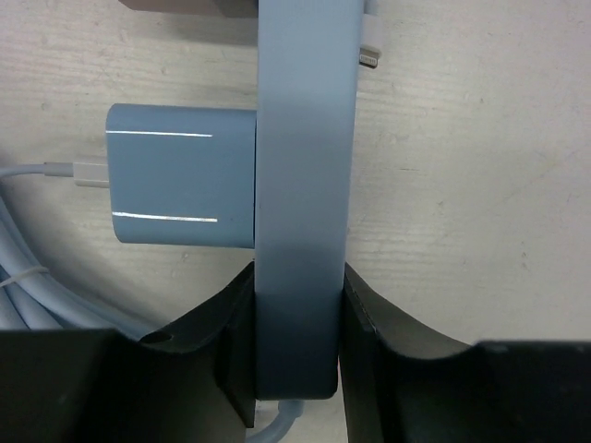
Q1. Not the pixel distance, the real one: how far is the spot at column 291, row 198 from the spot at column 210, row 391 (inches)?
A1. Approx. 2.2 inches

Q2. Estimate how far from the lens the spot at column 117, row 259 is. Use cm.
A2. Approx. 14.9 centimetres

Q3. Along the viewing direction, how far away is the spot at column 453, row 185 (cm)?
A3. Approx. 14.7 centimetres

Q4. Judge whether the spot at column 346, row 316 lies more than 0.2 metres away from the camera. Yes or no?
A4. No

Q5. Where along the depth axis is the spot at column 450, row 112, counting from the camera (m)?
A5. Approx. 0.141 metres

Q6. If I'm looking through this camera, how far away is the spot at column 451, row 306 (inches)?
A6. Approx. 6.3 inches

